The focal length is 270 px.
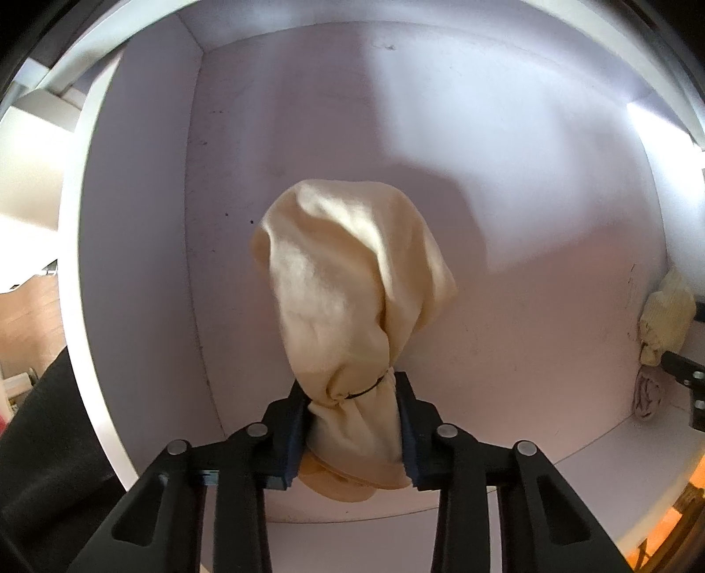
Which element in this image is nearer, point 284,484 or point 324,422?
point 284,484

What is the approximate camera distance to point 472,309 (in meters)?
0.140

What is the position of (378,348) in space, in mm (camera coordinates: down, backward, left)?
(16, -98, -10)

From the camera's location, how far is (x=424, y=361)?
0.144m

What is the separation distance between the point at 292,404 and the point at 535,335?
0.146 meters

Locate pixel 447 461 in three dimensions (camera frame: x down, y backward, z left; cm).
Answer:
(4.7, -6.9, -2.9)

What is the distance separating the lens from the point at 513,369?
0.473 ft

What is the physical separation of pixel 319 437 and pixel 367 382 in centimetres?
2.8

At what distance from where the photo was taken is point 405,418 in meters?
0.090

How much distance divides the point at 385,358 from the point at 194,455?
76mm

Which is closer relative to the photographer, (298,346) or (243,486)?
(243,486)

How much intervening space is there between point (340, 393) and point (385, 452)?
0.029 meters

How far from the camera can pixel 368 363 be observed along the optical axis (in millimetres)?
97

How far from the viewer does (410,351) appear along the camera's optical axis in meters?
0.144

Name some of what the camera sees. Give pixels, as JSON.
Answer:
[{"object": "thin dark band", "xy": [368, 390]}, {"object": "greyish cloth", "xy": [647, 392]}, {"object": "yellow roll", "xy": [666, 312]}]

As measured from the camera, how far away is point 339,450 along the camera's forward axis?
0.091 meters

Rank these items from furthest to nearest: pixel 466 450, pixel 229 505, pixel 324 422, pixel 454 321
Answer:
pixel 454 321, pixel 324 422, pixel 466 450, pixel 229 505

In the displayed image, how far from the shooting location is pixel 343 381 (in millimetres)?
96
